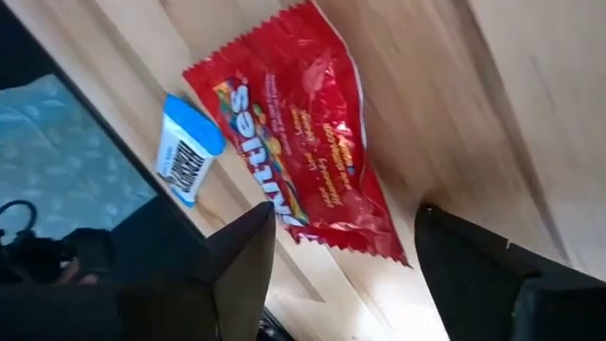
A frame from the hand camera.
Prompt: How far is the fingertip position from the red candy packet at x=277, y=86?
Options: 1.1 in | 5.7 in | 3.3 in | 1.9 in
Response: 1.9 in

